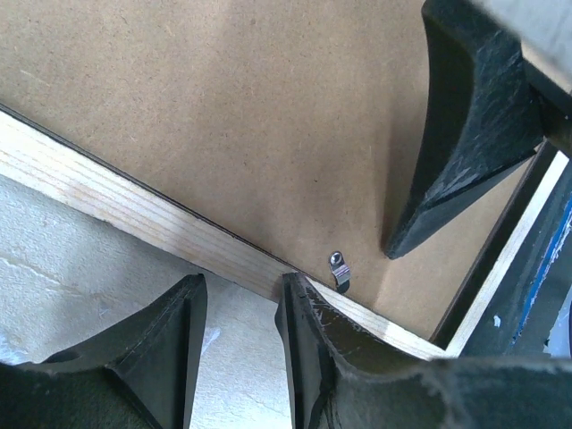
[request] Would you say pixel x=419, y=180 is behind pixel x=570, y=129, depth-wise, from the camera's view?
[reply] Yes.
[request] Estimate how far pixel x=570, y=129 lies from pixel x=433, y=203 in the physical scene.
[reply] The direct distance between pixel x=433, y=203 and pixel x=570, y=129 works out to 4.7 cm.
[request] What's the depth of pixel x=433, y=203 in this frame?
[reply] The distance from the camera to pixel x=433, y=203 is 14.8 cm.
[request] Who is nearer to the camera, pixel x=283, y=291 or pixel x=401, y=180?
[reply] Of pixel x=401, y=180 and pixel x=283, y=291, the one nearer the lens is pixel x=283, y=291.
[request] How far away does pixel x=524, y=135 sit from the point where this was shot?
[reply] Pixel x=524, y=135 is at a depth of 14.0 cm.
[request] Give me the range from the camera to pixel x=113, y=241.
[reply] The z-distance from the camera to pixel x=113, y=241 is 13.1 cm.
